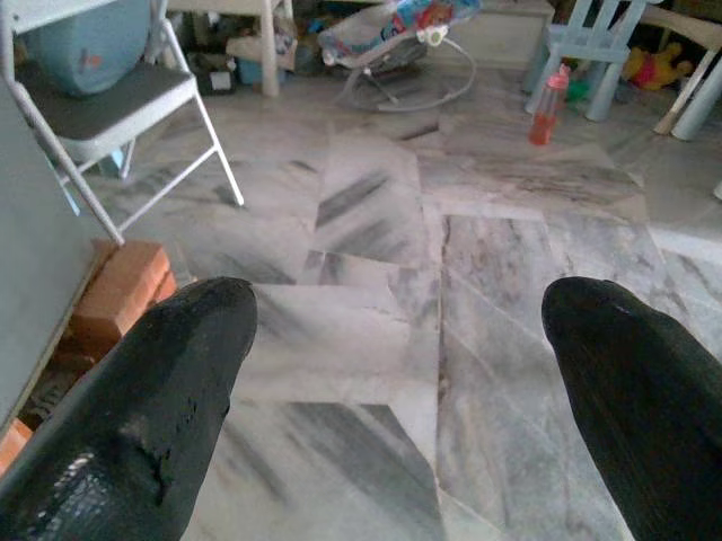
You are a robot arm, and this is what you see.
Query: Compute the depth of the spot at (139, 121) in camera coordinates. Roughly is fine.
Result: About 95 centimeters.
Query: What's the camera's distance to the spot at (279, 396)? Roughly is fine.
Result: About 92 centimeters.
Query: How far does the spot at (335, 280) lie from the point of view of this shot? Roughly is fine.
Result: About 116 centimeters.
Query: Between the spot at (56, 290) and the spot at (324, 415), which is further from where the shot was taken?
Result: The spot at (324, 415).
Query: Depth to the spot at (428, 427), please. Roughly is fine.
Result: About 89 centimeters.
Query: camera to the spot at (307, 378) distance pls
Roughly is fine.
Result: About 95 centimeters.
